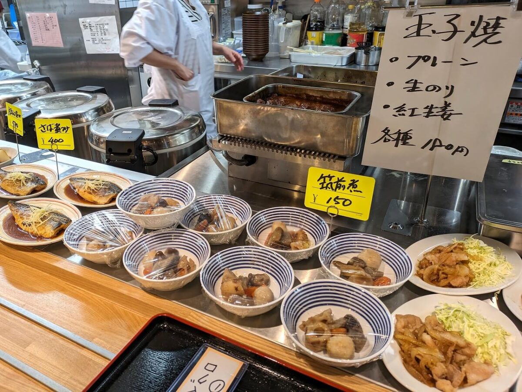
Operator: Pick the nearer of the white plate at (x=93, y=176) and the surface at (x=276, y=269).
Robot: surface at (x=276, y=269)
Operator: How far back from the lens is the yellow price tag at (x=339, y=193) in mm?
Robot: 884
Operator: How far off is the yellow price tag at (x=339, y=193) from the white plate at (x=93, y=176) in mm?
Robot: 545
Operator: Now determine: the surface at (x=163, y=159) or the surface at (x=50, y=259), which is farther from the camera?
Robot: surface at (x=163, y=159)
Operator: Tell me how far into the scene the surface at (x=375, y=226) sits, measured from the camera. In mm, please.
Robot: 967
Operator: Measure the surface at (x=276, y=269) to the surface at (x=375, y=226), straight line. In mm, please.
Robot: 239
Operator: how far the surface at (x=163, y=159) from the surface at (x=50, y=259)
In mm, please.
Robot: 404
